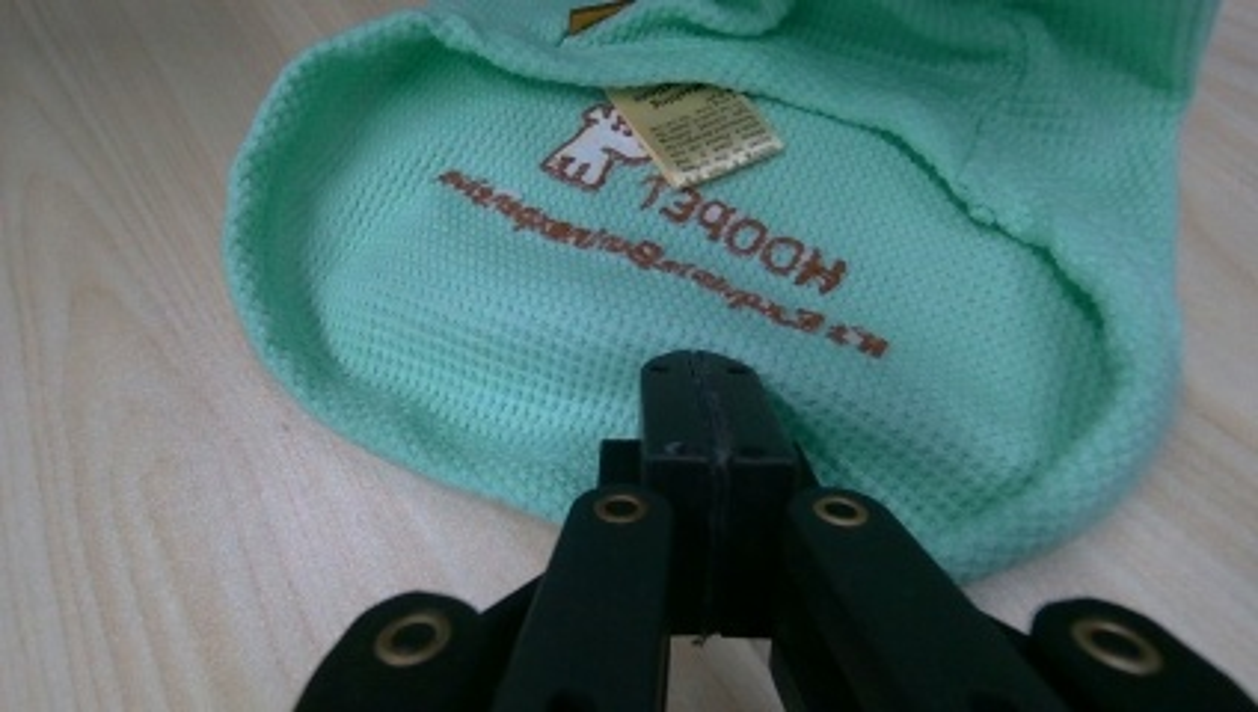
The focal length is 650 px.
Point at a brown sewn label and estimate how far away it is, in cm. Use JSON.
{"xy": [704, 134], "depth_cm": 12.7}
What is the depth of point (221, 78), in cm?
16.9
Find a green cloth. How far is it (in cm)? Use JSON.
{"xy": [924, 265], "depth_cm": 10.4}
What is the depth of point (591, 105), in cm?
14.0
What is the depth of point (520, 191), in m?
0.126
